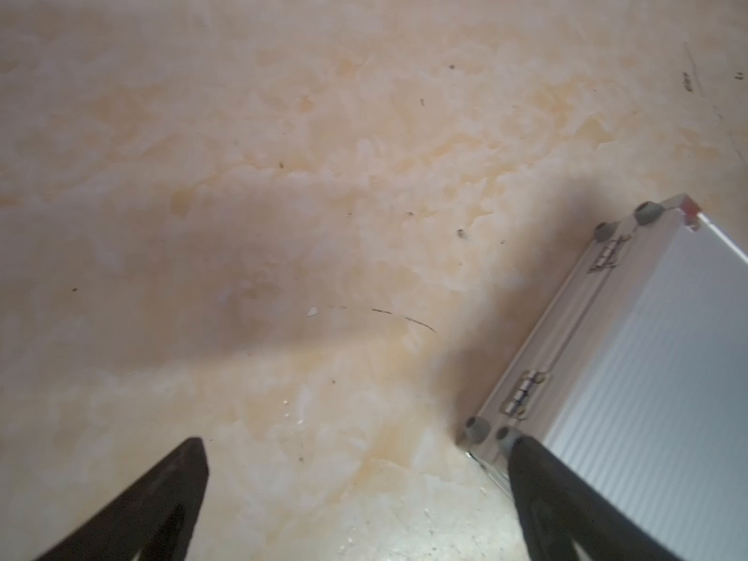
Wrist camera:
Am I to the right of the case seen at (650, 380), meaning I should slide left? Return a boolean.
false
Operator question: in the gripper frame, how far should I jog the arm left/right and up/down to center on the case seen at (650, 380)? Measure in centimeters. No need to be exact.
Shift 17 centimeters right and 4 centimeters down.
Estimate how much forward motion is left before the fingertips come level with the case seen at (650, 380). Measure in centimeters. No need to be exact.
The case seen at (650, 380) is 7 centimeters ahead.
